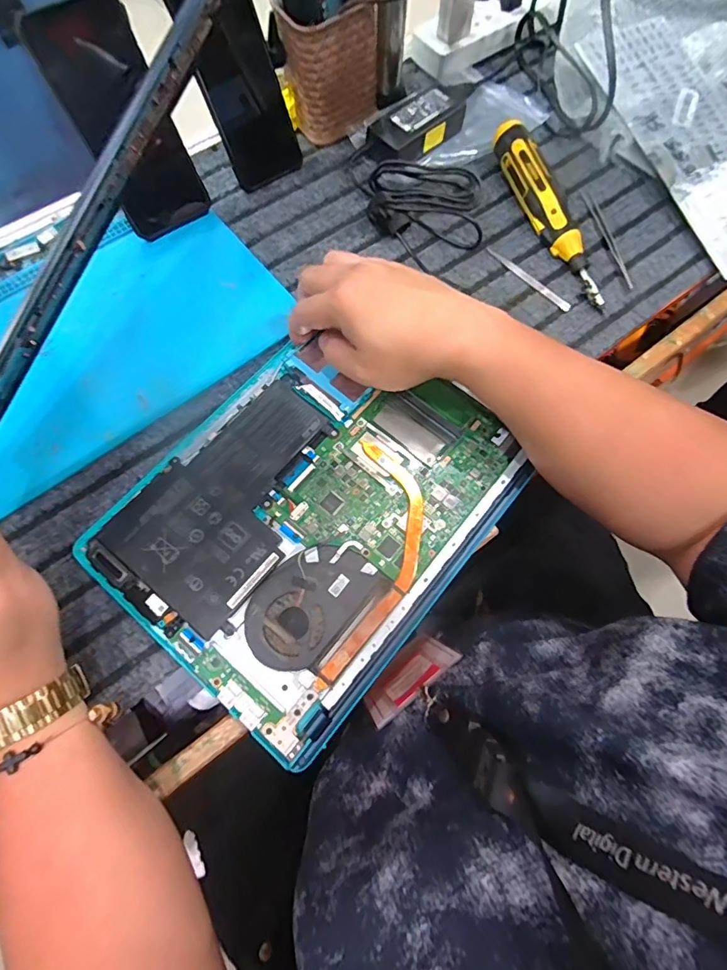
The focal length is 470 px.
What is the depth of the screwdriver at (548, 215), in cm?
46.5
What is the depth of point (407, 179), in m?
0.475
